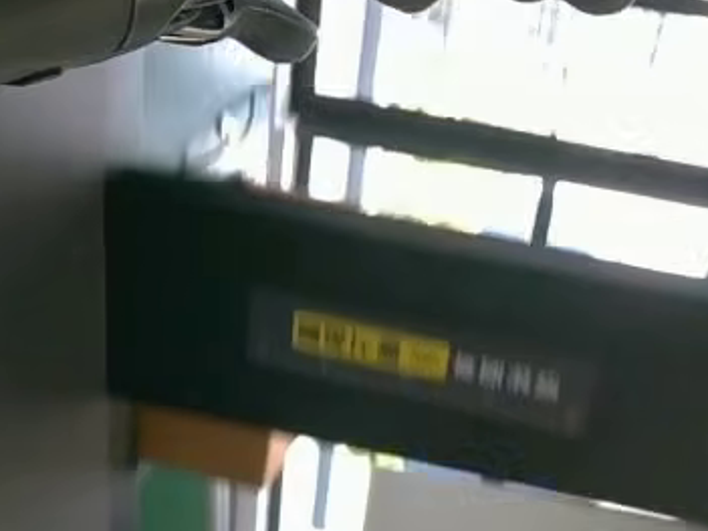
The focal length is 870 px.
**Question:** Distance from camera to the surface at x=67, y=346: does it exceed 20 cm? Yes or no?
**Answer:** yes

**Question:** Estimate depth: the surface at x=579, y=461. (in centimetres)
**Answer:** Close to 47.8 cm.

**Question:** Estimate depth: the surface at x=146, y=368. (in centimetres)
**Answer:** 52.0 cm or so.

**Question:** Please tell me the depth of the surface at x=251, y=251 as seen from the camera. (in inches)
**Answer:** Around 18.7 in.

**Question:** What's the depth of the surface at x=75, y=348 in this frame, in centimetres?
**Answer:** Looks like 48.6 cm.

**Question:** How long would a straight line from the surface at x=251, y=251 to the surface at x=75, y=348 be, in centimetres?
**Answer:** 10.9 cm

